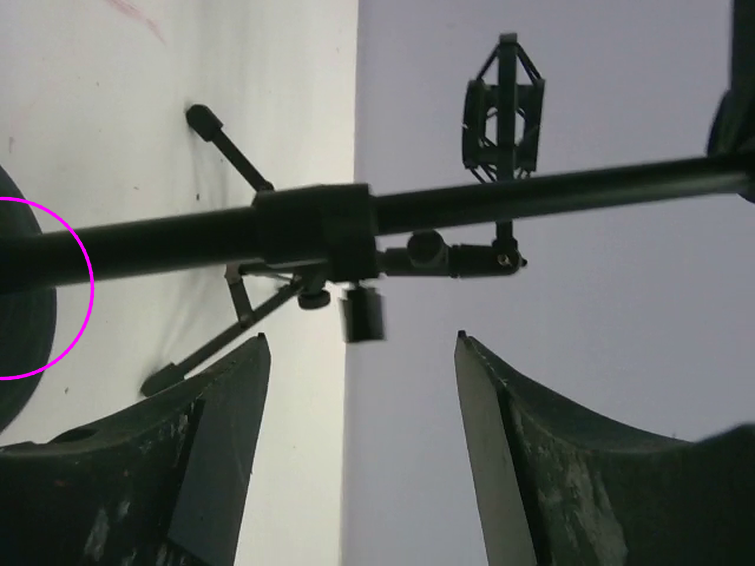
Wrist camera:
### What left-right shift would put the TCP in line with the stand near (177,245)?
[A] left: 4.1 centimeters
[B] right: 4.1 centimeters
[A]

